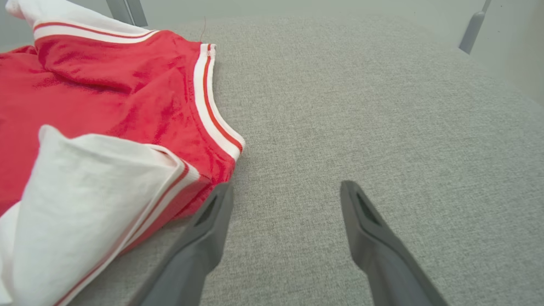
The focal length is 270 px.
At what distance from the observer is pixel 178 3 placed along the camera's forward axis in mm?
685

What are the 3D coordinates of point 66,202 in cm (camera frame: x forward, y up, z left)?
(11.8, -2.2, 9.2)

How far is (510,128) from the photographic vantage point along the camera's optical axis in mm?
216

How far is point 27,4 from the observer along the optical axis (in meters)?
0.25

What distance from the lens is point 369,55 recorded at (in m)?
0.30

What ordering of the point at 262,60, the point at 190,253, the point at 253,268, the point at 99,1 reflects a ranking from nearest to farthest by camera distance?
the point at 190,253 → the point at 253,268 → the point at 262,60 → the point at 99,1

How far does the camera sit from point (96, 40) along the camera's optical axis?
265 mm

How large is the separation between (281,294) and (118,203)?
92 mm

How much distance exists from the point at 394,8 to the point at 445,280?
821 mm

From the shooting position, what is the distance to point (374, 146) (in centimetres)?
19.9

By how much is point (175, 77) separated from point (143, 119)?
56 mm

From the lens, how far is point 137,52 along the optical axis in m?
0.28

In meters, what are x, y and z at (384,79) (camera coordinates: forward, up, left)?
(0.263, 0.070, -0.109)

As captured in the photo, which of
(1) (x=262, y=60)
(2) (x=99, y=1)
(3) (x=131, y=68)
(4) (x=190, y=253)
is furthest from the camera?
(2) (x=99, y=1)

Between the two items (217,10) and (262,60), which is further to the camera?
(217,10)

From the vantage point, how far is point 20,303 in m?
0.11

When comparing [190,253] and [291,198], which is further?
[291,198]

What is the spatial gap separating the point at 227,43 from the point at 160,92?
0.14 meters

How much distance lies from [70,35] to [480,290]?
0.37 metres

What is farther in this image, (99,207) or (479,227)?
(479,227)

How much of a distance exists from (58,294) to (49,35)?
0.24 m

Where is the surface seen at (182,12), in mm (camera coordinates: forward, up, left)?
(701, 354, 227)

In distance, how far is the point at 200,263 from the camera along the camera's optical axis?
2.97 inches
